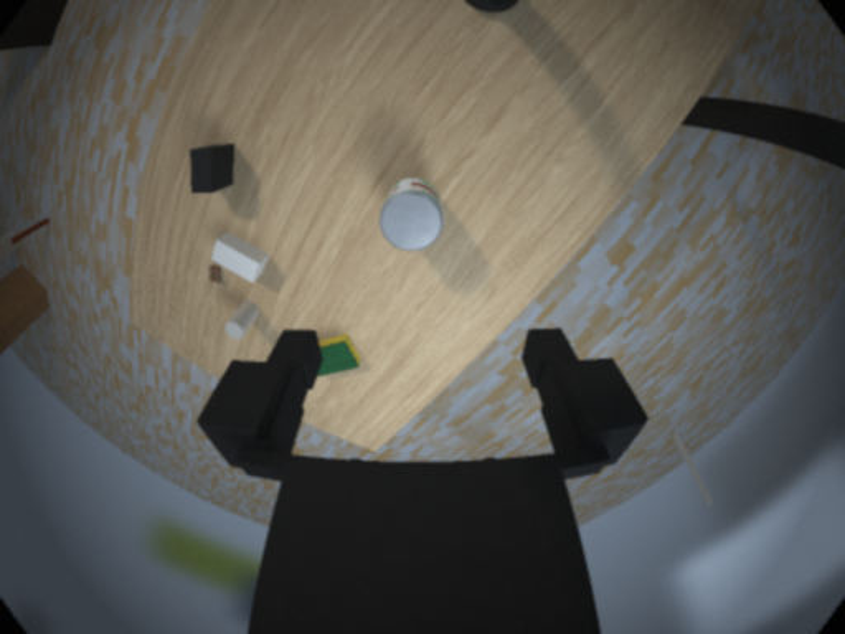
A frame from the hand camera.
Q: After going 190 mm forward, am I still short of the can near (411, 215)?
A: yes
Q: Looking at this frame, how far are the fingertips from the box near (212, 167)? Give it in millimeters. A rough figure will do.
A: The straight-line distance between the gripper tips and the box near (212, 167) is 417 mm.
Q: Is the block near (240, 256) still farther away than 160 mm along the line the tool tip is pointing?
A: yes
